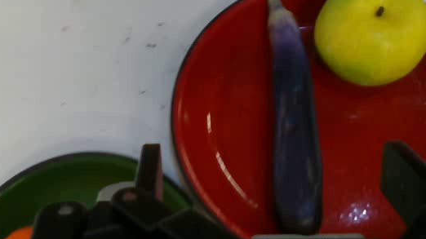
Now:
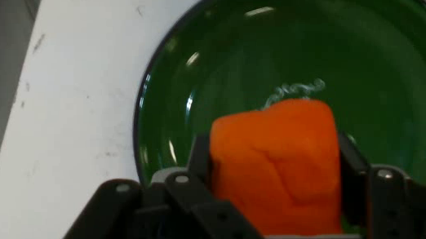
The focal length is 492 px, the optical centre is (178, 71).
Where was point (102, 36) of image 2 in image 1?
out of view
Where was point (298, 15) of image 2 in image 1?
[89, 197]
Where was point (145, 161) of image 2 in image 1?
out of view
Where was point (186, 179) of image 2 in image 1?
on the gripper
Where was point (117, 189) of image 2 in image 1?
on the gripper
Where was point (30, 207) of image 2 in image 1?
out of view
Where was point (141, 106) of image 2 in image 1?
out of view
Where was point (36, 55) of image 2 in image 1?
out of view
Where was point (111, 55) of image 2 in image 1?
out of view
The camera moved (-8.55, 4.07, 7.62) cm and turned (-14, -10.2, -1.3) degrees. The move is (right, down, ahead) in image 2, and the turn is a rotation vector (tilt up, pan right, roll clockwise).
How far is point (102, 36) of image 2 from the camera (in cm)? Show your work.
Same point in image 1: out of view, so can't triangulate
Depth ≈ 41.8 cm
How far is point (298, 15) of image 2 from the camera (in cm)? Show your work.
Same point in image 1: (89, 197)
Lens distortion: small
Corrected for the turn = (89, 197) rotated by (14, 10.2, 1.3) degrees = (178, 72)
Parallax in x = 178 − 298 = -120 px
Pixels from centre = 178 − 178 = 0 px
Depth = (focal length × move right − pixels from centre × move ahead) ÷ parallax = (492 × (-8.55) − 0 × 7.62) ÷ (-120) = (-4206.6 − 0) ÷ (-120) = -4206.6 ÷ (-120) = 35.1 cm
